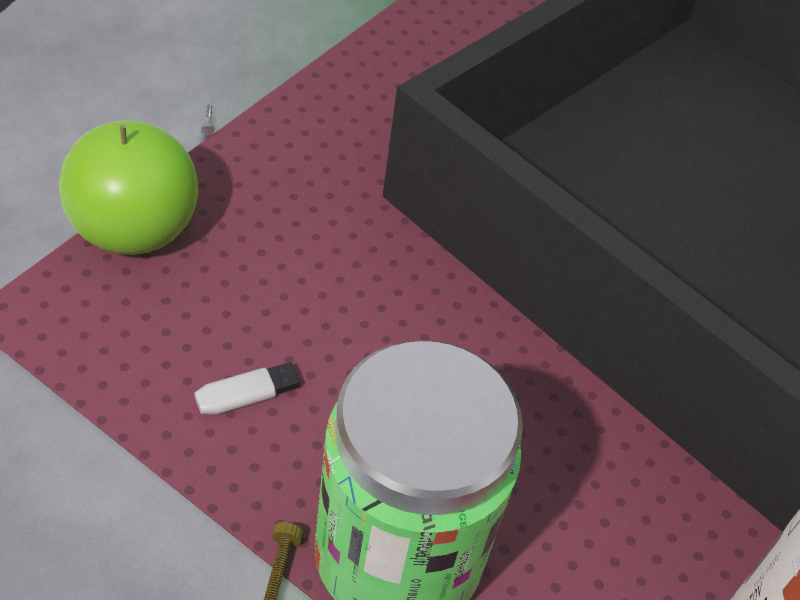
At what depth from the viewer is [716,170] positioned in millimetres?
645

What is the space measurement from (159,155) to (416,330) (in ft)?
0.471

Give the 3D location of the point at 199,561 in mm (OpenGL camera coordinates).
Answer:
(-81, -106, -479)

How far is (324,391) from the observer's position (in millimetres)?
535

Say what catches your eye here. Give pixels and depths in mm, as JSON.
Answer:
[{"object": "jar", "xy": [416, 474], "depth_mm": 388}]

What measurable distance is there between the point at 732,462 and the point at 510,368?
10.8 cm

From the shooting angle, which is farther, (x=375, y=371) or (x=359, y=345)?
(x=359, y=345)

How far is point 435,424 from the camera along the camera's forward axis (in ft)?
1.314

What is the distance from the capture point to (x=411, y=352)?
41.8 cm

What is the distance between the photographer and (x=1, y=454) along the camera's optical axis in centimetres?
50.0

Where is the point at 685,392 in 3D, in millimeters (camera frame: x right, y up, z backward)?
(124, -40, -513)

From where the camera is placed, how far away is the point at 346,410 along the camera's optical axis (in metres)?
0.400

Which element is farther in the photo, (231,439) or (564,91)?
(564,91)

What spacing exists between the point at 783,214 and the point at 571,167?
4.52 inches

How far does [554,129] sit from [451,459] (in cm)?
30.6

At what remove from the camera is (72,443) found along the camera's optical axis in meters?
0.506

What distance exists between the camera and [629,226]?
613mm

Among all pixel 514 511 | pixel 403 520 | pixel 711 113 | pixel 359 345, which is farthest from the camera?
pixel 711 113
